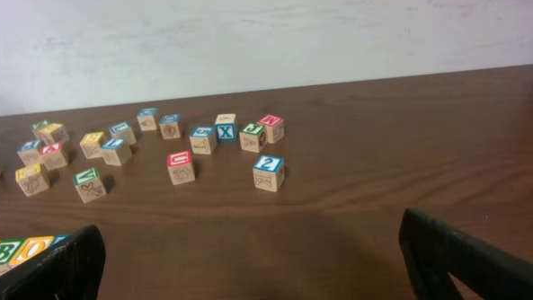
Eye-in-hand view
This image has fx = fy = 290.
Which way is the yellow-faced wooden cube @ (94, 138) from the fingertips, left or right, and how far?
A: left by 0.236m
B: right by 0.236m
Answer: A
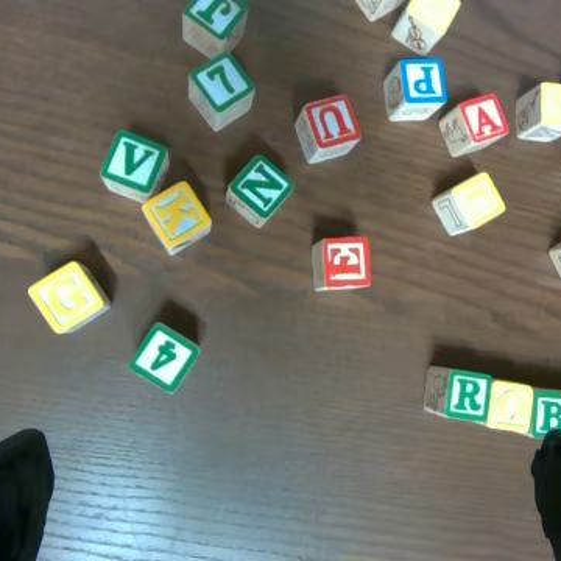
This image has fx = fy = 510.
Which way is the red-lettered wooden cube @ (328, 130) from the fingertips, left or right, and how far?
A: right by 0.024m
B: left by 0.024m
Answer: A
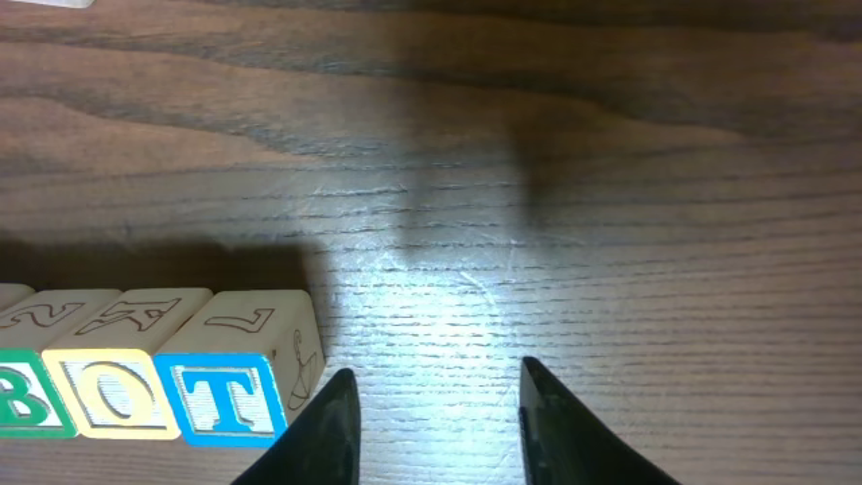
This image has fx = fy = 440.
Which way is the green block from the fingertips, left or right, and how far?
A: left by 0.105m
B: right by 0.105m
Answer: A
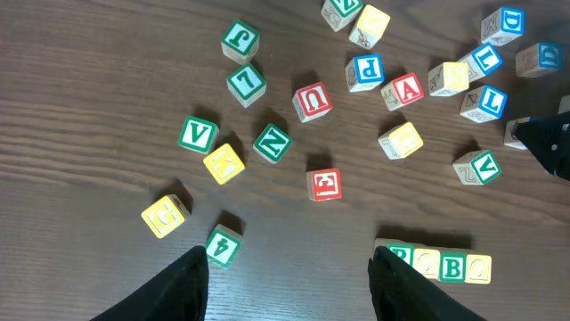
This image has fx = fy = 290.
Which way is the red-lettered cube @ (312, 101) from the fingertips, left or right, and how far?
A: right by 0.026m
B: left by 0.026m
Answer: A
